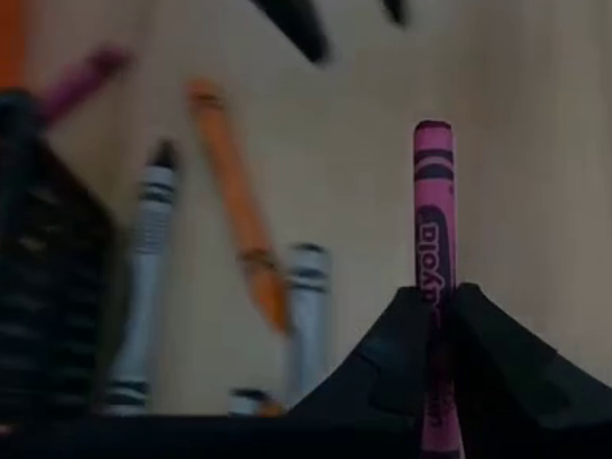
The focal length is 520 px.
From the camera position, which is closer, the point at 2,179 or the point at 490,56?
the point at 2,179

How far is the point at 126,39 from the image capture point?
8.24 inches

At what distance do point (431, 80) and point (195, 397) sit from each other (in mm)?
117

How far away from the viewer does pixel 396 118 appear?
15.9 centimetres

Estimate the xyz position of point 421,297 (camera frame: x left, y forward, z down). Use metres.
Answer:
(-0.022, 0.098, 0.013)

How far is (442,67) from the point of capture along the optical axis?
0.523 feet

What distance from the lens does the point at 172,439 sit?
3.7cm

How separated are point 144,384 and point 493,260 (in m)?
0.104

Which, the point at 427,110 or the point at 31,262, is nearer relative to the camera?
the point at 31,262

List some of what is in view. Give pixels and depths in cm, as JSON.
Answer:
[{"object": "magenta crayon", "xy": [432, 195], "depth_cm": 10.3}]

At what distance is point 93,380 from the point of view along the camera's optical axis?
0.520 ft

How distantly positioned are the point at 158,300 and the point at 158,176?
0.131ft

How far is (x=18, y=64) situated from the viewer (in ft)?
0.729

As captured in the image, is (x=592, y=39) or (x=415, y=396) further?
(x=592, y=39)

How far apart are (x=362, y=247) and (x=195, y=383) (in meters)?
0.060

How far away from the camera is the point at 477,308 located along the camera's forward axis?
9.0cm

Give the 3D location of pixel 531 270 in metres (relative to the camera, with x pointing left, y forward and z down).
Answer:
(-0.060, 0.130, 0.011)

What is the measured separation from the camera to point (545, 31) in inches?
5.98
